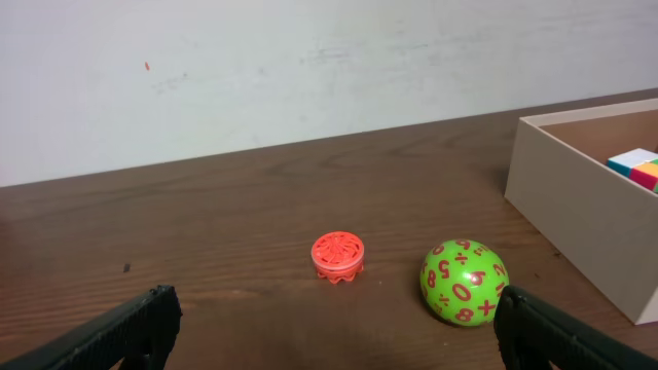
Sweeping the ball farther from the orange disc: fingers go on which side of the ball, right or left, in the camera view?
Left.
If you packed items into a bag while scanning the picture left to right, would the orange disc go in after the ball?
No.
